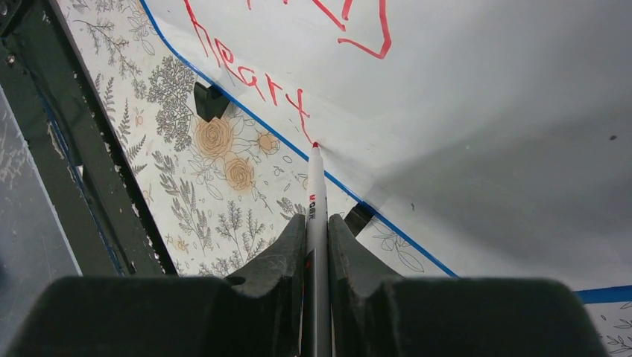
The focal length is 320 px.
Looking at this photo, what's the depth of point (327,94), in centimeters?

14.3 centimeters.

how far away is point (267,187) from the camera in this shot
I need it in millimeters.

261 millimeters.

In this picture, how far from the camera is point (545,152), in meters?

0.087 meters.

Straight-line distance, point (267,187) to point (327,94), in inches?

5.2 inches.

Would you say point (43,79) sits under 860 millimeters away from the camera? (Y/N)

Y.

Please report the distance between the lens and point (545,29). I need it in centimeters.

6.6 centimeters.

